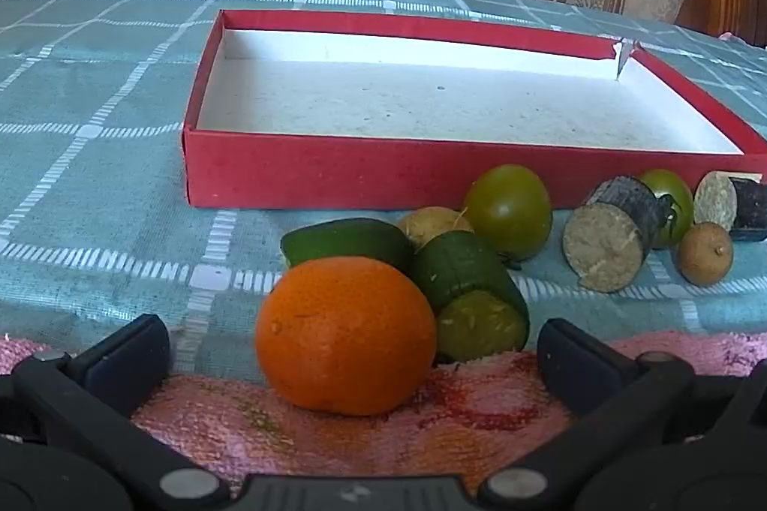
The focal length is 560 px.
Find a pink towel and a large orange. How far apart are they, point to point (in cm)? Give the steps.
Pink towel: pixel (437, 428), depth ~ 12.4 cm
Large orange: pixel (346, 330), depth ~ 11.8 cm
Gap in the image plane ~ 3.4 cm
Depth gap = 12.4 - 11.8 = 0.6 cm
Total distance = sqrt(gap in the image plane**2 + depth gap**2) = sqrt(3.4**2 + 0.6**2) = 3.5 cm
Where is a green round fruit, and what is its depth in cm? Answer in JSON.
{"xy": [509, 208], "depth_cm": 19.6}
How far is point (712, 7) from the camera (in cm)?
102.4
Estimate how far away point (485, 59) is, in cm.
39.2
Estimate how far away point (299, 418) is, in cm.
12.6
